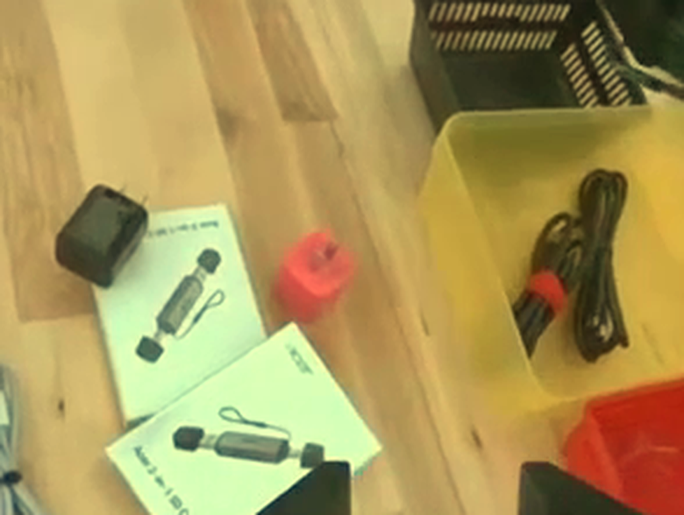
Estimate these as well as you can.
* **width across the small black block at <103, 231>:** 3.4 centimetres
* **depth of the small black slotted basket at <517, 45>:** 56.9 centimetres
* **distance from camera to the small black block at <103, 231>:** 37.9 centimetres
